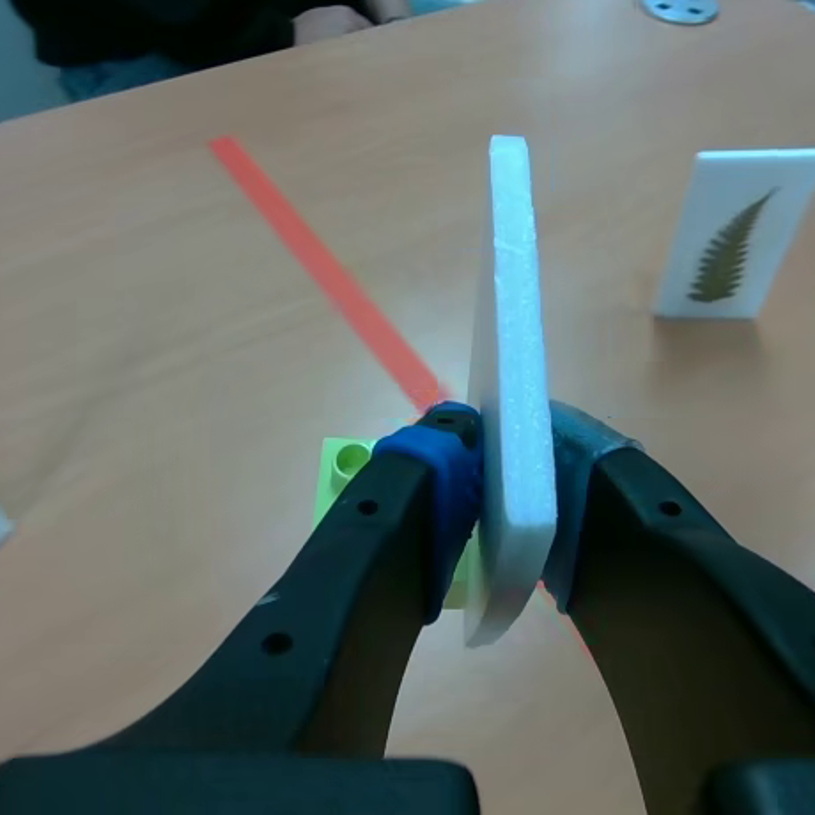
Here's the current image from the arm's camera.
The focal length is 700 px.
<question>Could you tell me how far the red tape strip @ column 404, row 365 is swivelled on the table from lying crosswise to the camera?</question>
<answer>57°</answer>
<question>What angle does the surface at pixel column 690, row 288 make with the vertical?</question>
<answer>11°</answer>
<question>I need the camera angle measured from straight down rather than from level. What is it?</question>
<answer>36°</answer>
